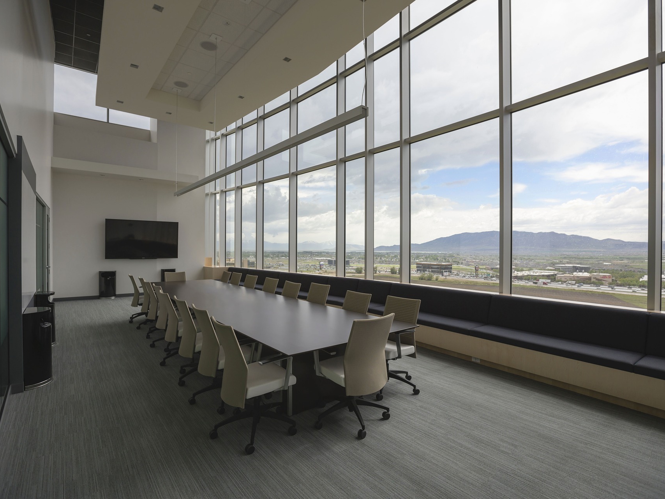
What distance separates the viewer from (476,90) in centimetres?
567

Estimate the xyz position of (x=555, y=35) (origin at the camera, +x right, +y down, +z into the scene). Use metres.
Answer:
(3.11, -2.97, 4.82)

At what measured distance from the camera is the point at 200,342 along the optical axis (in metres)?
3.81

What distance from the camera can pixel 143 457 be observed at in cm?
256

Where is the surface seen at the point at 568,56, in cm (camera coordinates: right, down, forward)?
(320, -261, 469)

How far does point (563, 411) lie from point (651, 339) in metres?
1.34

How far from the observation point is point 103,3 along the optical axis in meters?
6.42

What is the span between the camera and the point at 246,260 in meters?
11.2

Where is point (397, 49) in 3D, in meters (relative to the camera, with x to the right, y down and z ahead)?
(1.28, -3.92, 6.81)

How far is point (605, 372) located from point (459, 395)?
4.76 feet

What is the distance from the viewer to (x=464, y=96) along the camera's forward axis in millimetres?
5811

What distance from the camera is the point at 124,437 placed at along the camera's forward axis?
9.31ft

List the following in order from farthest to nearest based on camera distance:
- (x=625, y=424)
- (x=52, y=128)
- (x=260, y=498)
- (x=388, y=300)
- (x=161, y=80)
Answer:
(x=52, y=128) → (x=161, y=80) → (x=388, y=300) → (x=625, y=424) → (x=260, y=498)

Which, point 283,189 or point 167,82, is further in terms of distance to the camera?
point 283,189

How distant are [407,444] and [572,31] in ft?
18.3

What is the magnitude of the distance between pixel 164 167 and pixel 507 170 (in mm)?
10097

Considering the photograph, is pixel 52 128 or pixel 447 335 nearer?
pixel 447 335

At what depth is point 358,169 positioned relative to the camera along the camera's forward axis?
7.53 m

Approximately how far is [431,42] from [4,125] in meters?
6.28

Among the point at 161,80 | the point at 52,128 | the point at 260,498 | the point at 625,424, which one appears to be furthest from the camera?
the point at 52,128

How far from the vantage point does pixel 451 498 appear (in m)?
2.14

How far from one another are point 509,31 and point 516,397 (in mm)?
5159

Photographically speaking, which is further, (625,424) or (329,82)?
(329,82)
